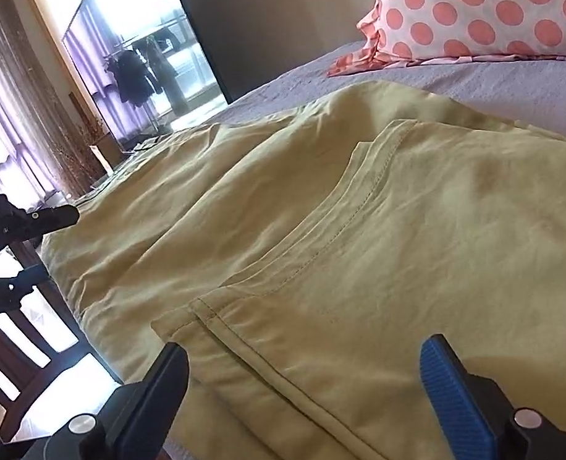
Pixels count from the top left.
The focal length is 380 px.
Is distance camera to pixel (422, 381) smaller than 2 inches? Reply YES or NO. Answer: NO
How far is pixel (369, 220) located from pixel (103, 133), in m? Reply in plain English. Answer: A string stretched from pixel (369, 220) to pixel (103, 133) would measure 2.520 meters.
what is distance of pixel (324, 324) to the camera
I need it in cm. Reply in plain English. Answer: Measured from the camera, pixel (324, 324) is 14.5 centimeters away.
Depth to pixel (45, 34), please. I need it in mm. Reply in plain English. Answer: Pixel (45, 34) has a depth from the camera of 2197 millimeters.
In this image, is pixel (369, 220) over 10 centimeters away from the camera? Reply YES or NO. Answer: YES
